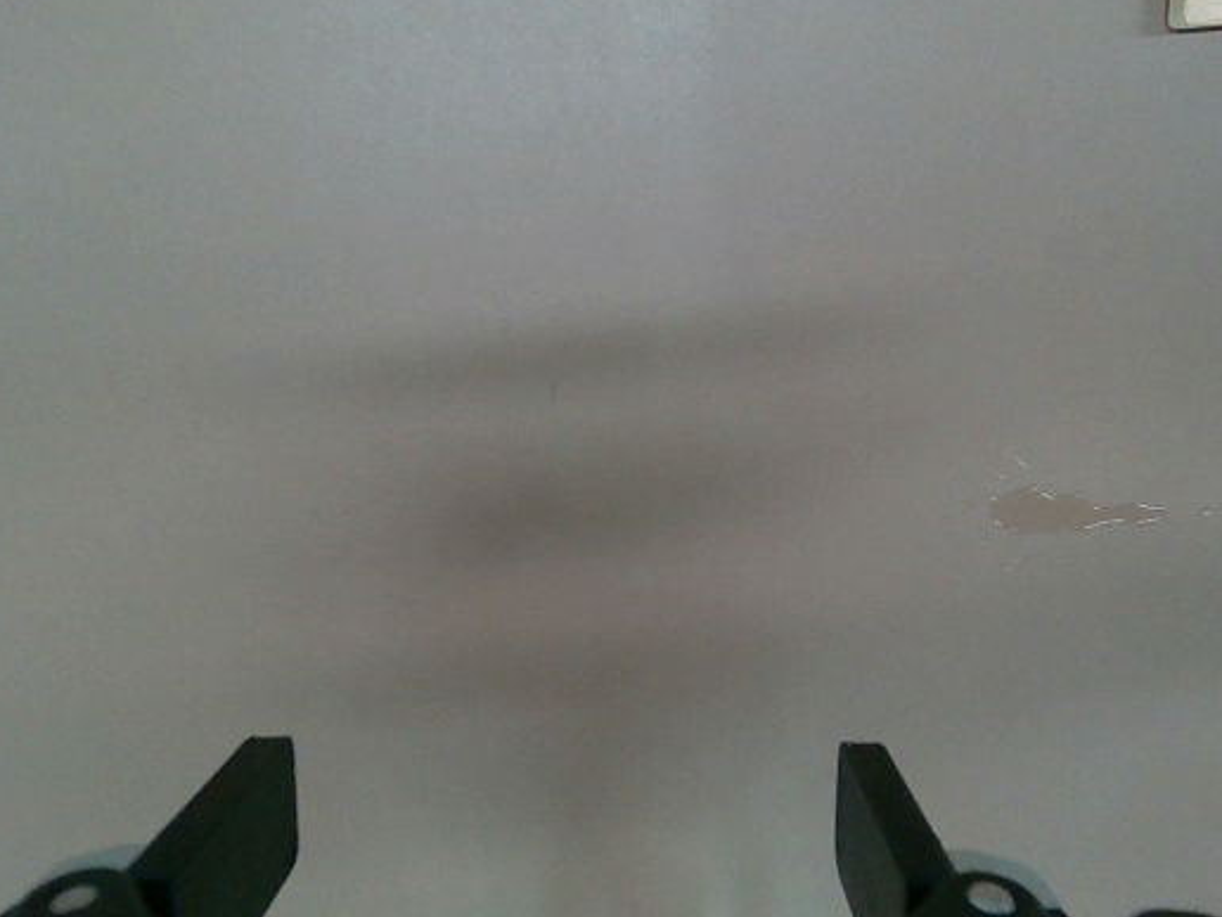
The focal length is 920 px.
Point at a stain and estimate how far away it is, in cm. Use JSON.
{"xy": [1028, 510], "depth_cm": 57.9}
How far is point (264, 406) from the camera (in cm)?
53.5
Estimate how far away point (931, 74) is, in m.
0.500
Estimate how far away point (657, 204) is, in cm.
51.3
